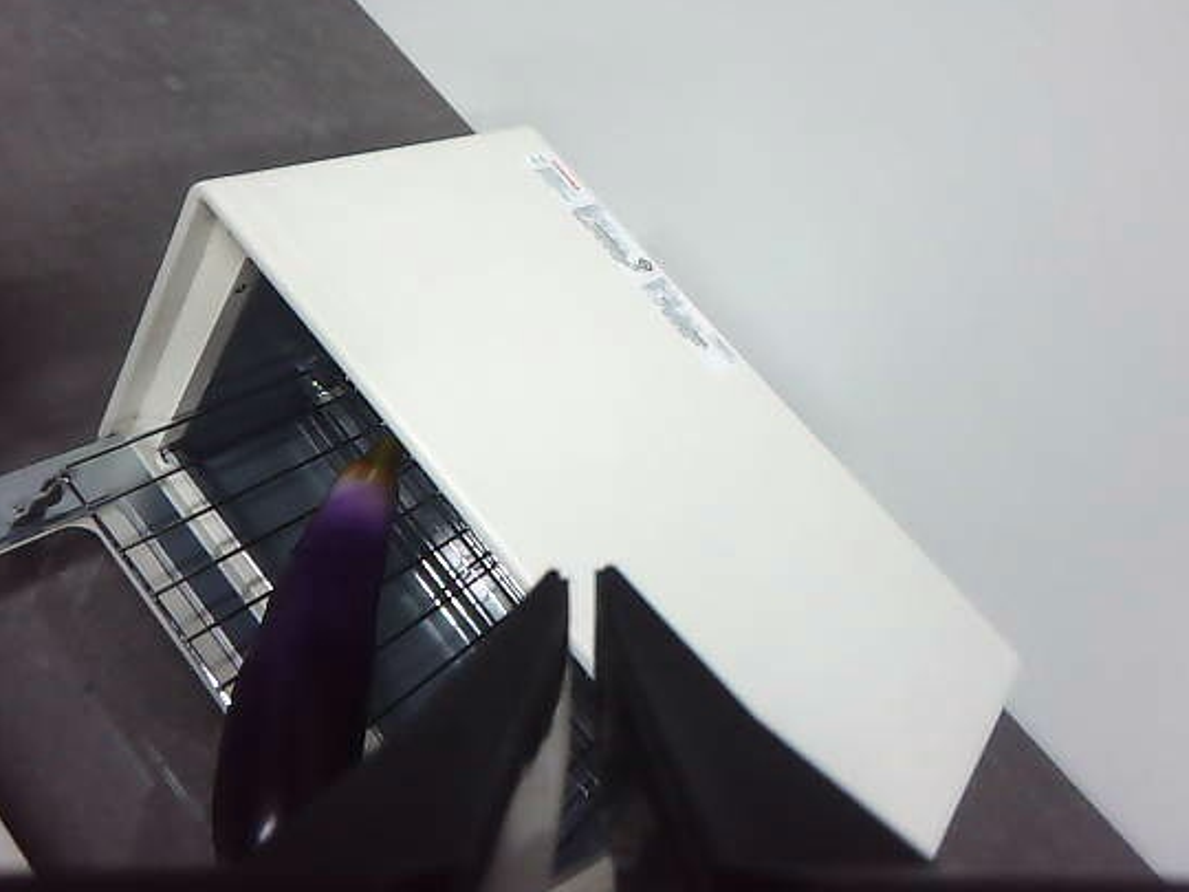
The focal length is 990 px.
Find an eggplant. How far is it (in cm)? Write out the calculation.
Pixel: (298, 716)
Opposite edges: (253, 641), (371, 657)
Size in pixels = sqrt((371 - 253)**2 + (657 - 641)**2) = 119 px
Physical size ~ 3.7 cm
Distance = focal length * physical size / size in pixels = 990 * 3.7 / 119 = 30.8 cm
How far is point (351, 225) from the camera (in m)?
0.403
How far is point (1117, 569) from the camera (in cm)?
68.3
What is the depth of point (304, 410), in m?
0.531
